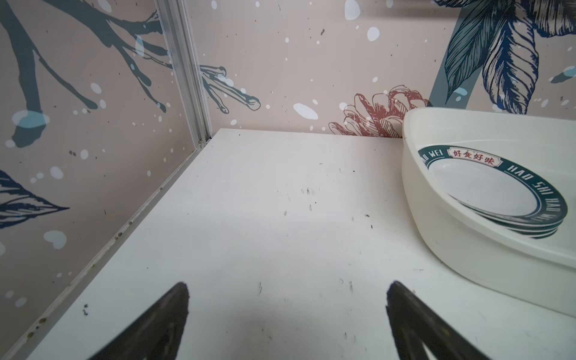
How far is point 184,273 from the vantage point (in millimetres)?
226

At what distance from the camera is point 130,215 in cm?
34.8

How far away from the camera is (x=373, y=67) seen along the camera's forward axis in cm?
44.0

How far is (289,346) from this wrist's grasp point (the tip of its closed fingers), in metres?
0.117

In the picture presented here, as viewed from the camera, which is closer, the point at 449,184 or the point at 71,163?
the point at 71,163

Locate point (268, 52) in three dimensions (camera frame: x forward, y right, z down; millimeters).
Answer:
(442, -41, -251)

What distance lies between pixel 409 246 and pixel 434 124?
262 mm

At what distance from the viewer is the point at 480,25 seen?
0.386m

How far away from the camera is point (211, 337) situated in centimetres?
17.8

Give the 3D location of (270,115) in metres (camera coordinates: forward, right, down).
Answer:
(0.513, -0.040, -0.144)

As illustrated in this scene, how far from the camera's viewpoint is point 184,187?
346 mm

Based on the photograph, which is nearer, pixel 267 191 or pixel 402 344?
pixel 402 344

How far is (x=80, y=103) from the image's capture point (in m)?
0.266

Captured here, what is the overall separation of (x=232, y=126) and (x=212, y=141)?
0.082m

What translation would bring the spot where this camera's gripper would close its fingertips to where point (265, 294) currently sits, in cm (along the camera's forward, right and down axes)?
(11.4, -2.1, 6.3)

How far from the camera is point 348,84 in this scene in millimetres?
461

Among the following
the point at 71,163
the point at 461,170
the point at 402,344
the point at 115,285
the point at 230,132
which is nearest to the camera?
the point at 402,344

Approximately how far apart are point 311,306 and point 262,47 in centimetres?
45.4

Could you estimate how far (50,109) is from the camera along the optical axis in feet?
0.774

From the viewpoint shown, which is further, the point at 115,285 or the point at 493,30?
the point at 493,30

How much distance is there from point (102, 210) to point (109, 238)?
44mm

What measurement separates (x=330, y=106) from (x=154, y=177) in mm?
409

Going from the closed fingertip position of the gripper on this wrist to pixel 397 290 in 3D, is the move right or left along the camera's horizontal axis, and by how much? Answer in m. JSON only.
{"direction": "right", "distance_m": 0.048}

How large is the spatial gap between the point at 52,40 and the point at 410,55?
1.868 feet

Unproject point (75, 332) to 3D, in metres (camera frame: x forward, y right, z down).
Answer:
(0.186, -0.194, 0.134)

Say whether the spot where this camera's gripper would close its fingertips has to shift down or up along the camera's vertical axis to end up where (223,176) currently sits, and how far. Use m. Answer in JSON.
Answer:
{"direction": "up", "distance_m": 0.050}

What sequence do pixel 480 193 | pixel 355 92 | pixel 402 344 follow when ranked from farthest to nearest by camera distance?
pixel 355 92 → pixel 480 193 → pixel 402 344
